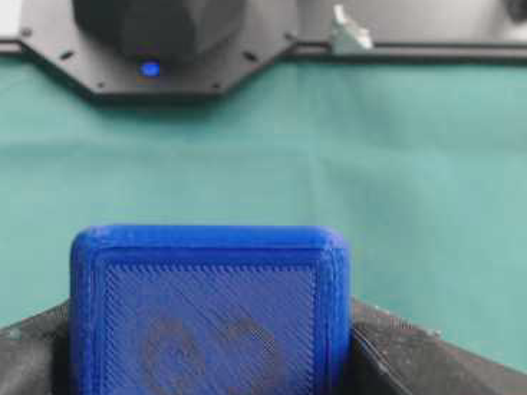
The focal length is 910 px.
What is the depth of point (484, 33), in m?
0.682
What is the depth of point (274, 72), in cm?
64.6
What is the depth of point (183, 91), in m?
0.611
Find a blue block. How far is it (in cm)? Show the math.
Position in the image: (210, 331)
Endpoints: (72, 358), (345, 358)
Span in pixels = 345 - 72 = 273 px
Physical span ≈ 4.1 cm
Distance = focal length · physical span / span in pixels = 910 · 4.1 / 273 = 13.7 cm
